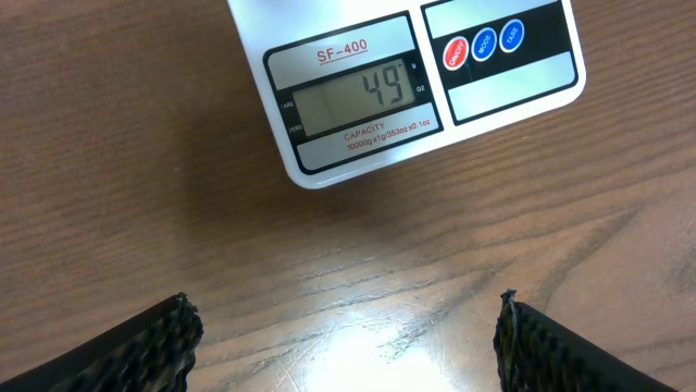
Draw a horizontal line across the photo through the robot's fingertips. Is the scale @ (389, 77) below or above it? Above
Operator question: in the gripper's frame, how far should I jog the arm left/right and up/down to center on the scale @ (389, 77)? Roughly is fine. 2 centimeters right, 5 centimeters up
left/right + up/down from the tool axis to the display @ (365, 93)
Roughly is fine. 1 centimeter right, 4 centimeters up
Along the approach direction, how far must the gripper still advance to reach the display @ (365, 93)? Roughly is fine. Approx. 9 centimeters
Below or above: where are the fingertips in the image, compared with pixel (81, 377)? Above
